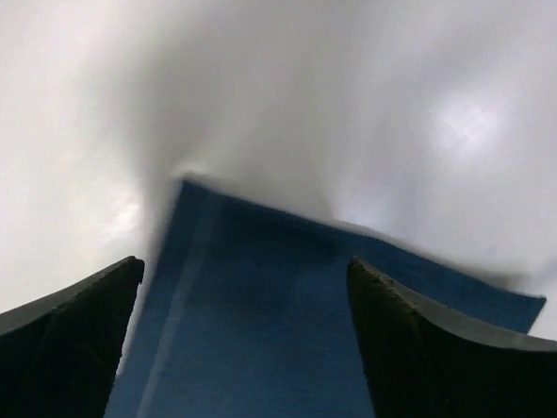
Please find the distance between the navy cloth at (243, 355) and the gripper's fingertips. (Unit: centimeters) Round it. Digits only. 7
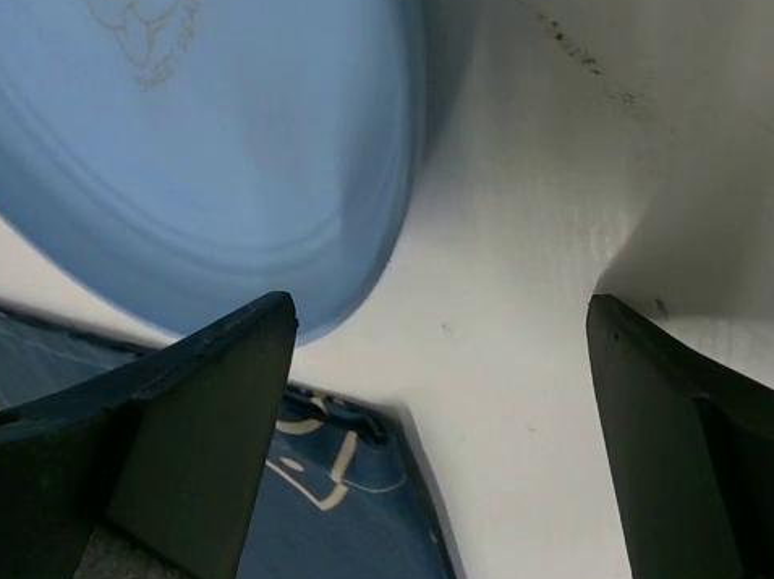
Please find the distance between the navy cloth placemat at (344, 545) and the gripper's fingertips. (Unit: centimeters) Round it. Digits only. 18
